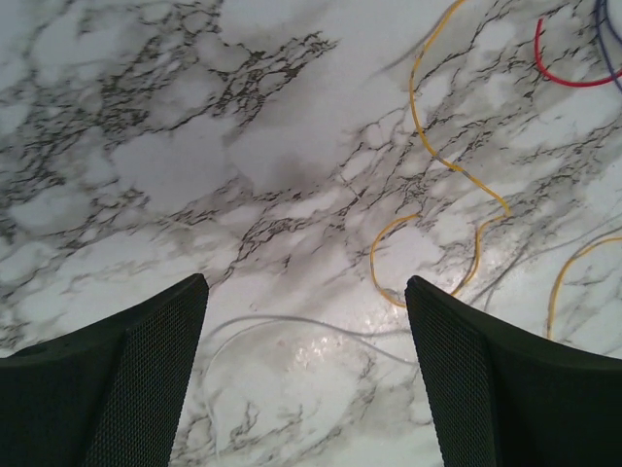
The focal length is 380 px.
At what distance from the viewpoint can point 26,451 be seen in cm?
6.1

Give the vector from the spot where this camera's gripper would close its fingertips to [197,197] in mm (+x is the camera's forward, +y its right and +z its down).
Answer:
(47, -52, -38)

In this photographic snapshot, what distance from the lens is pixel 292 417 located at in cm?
23.4

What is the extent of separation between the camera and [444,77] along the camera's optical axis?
0.634 feet

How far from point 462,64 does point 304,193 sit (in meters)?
0.104

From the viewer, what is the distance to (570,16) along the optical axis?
0.628ft

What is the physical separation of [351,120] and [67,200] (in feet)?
0.492

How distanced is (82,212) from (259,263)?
9.5cm

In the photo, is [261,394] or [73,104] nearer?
[73,104]

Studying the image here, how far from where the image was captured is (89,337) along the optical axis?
8.6cm

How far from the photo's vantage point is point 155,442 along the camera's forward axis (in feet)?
0.335

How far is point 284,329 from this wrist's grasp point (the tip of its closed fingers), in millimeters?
79

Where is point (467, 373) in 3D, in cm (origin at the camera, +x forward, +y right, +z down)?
(9.3, 3.9, 3.4)

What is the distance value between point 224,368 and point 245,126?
5.38 inches

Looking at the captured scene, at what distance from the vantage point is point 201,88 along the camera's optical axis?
185 millimetres

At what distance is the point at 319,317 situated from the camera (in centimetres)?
21.9

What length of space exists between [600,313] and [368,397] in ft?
0.505

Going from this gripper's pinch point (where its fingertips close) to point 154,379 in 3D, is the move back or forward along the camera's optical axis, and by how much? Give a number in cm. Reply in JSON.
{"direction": "back", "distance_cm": 4.8}

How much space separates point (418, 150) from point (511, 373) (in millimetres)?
148

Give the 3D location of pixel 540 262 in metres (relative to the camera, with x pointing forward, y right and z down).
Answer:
(0.223, 0.136, 0.016)

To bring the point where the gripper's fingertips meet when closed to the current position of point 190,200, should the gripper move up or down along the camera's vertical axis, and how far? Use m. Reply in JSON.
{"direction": "up", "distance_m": 0.036}

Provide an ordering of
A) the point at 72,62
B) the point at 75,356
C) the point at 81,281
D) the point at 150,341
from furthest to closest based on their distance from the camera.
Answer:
the point at 81,281
the point at 72,62
the point at 150,341
the point at 75,356

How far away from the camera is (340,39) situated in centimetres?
18.5

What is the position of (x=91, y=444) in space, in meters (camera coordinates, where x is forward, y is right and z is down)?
(0.073, -0.043, 0.041)

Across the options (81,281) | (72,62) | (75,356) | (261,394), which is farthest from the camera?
(261,394)

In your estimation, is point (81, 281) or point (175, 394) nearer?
point (175, 394)

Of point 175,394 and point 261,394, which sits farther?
point 261,394
